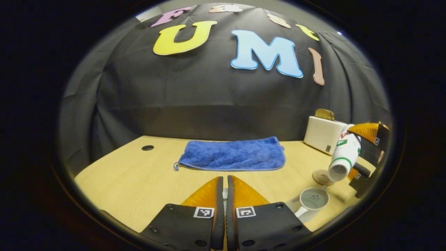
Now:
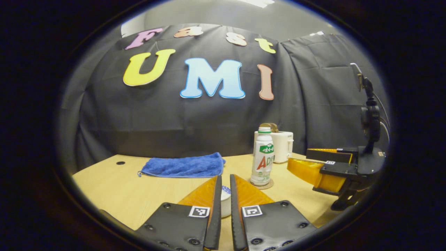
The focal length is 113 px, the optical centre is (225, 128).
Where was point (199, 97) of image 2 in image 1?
[254, 69]
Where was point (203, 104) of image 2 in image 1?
[258, 78]
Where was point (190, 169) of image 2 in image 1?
[248, 159]
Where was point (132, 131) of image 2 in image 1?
[165, 108]
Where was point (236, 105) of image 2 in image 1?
[293, 84]
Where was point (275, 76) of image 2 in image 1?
[323, 62]
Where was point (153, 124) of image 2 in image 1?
[195, 98]
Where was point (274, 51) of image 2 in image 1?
[318, 39]
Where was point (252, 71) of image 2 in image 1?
[305, 53]
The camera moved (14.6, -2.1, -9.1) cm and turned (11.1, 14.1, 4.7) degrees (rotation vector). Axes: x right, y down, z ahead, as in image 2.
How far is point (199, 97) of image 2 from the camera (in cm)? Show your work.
Match in image 1: (254, 69)
Lens distortion: too large to triangulate
Estimated depth ~ 62.1 cm
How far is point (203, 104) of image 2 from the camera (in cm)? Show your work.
Match in image 1: (258, 78)
Lens distortion: too large to triangulate
Estimated depth ~ 63.0 cm
